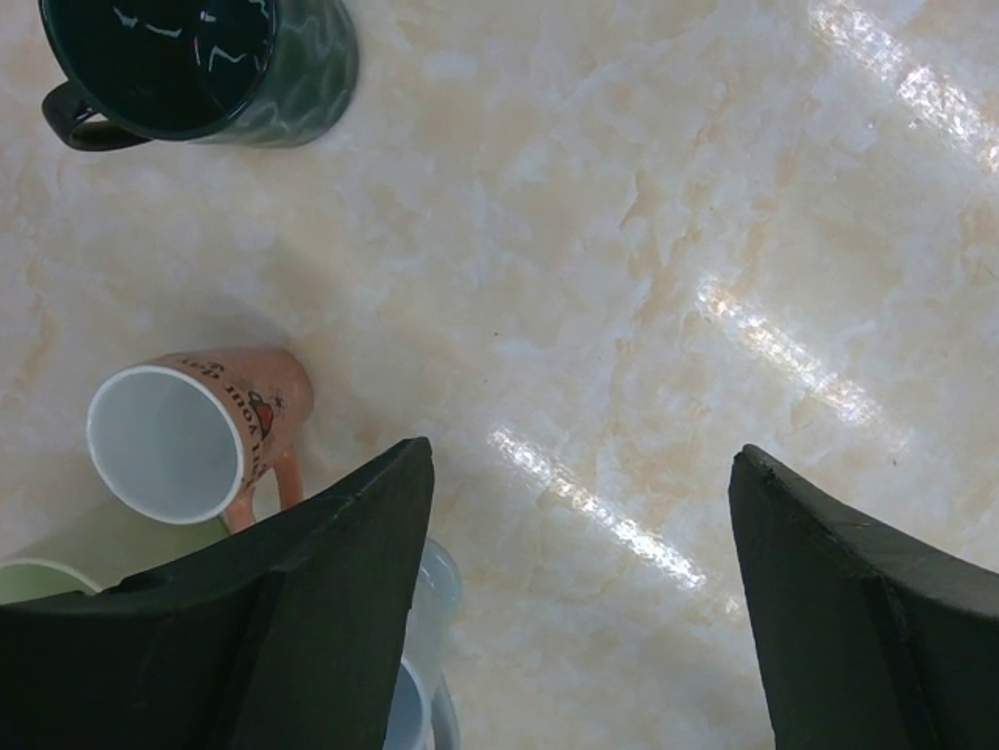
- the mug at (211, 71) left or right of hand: left
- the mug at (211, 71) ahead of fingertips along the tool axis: 23.1 cm
